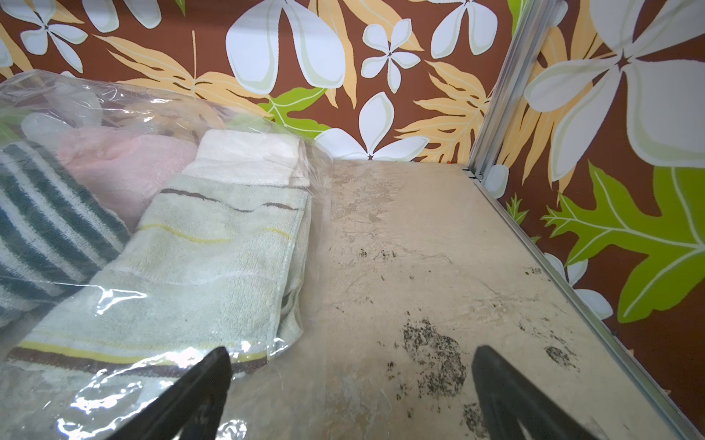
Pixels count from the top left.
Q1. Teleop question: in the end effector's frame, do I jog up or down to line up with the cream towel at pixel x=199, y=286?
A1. down

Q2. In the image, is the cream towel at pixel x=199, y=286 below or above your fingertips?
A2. above

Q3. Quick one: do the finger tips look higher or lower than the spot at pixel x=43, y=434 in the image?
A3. higher

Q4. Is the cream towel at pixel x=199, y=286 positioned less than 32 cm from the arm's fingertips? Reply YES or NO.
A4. YES

